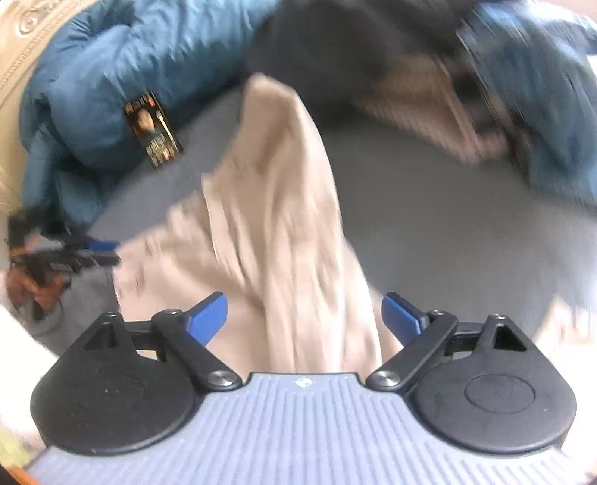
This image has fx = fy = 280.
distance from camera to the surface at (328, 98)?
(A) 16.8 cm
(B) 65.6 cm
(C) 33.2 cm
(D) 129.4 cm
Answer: (C) 33.2 cm
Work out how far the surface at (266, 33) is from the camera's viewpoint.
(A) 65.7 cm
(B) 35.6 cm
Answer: (B) 35.6 cm
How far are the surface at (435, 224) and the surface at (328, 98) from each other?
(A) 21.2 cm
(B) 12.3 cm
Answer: (A) 21.2 cm
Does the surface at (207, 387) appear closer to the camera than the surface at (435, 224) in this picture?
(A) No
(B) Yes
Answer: (B) Yes
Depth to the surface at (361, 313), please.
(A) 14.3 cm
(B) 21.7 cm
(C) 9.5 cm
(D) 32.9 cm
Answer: (B) 21.7 cm
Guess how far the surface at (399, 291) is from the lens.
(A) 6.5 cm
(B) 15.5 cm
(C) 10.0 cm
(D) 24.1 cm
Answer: (D) 24.1 cm
